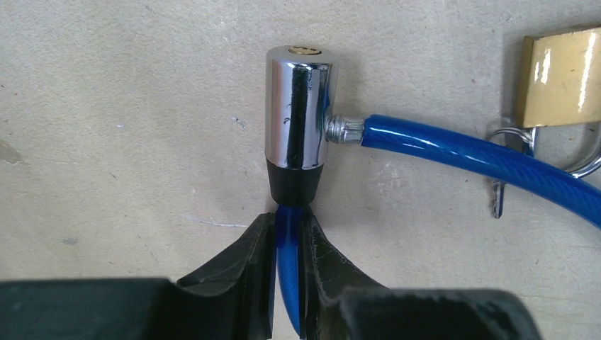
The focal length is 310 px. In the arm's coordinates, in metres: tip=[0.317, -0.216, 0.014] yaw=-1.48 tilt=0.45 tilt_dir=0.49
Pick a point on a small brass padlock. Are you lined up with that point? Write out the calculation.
Small brass padlock: at (560, 74)
Spot straight below the gripper: (290, 218)
Gap right in the image: about 0.094 m
Gap up in the image: about 0.073 m
Image right, in the arm's axes = (cos(yaw), sin(yaw)) = (cos(-1.48), sin(-1.48)) = (0.091, -0.996)
Image up, in the arm's axes = (-sin(yaw), cos(yaw)) = (0.996, 0.091)
Move = gap right * image right + gap up * image up = 0.094 * (0.091, -0.996) + 0.073 * (0.996, 0.091) = (0.081, -0.087) m
Target = tip + move = (0.317, -0.216) + (0.081, -0.087) = (0.398, -0.303) m
Distance to move = sqrt(0.081^2 + (-0.087)^2) = 0.119 m
Lined up (within 0.02 m)? 0.119 >= 0.02, so no
